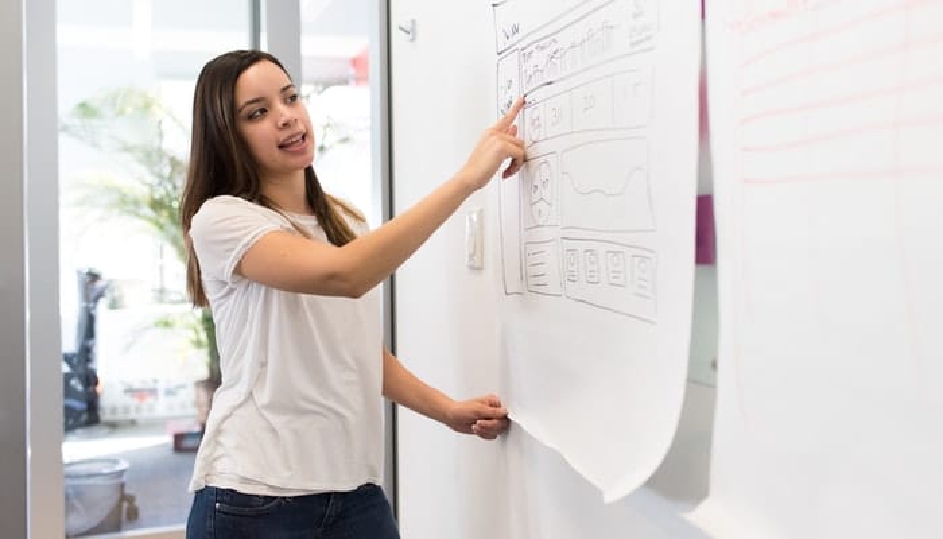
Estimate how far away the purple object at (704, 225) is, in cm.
78.0
